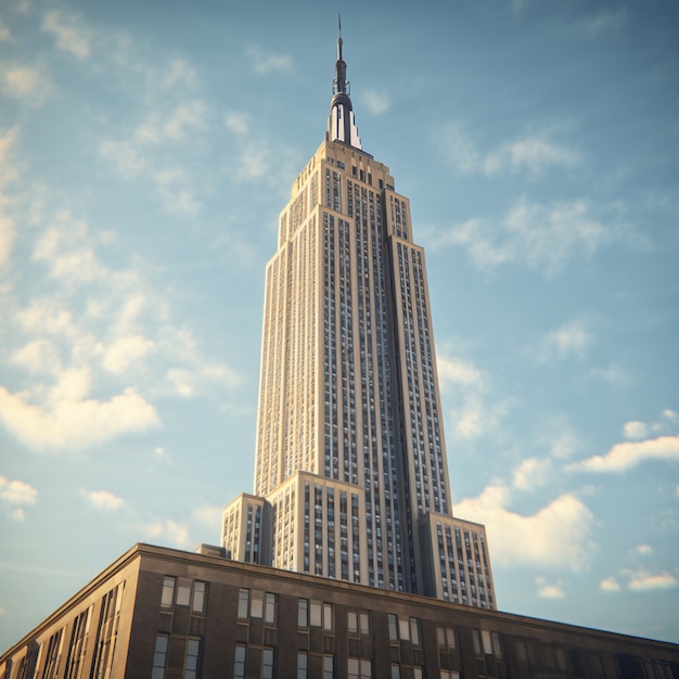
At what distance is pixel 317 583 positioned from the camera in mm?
61531

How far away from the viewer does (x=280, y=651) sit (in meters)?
56.8

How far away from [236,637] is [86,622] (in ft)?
47.9

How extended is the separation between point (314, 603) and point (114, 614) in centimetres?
1588

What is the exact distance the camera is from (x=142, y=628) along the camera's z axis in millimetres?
52500

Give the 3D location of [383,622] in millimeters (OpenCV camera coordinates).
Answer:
(3782, 24325, 62656)

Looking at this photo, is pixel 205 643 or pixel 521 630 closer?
pixel 205 643

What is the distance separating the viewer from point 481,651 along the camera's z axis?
215 feet

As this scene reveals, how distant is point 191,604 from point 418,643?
20766mm

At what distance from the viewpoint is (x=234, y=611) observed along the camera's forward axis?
56.7m

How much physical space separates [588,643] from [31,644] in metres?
55.9

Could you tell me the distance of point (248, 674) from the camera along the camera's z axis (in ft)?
179

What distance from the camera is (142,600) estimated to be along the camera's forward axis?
53.6m

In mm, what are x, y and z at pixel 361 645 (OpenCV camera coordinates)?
(1858, 25604, 60812)

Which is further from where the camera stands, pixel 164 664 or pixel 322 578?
pixel 322 578

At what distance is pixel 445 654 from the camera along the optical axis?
2515 inches

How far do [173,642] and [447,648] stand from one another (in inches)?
981

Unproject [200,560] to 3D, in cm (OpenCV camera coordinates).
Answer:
(-1098, 1739, 5734)

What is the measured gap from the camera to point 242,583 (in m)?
58.3

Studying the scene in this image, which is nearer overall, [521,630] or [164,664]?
[164,664]

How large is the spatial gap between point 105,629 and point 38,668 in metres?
19.2
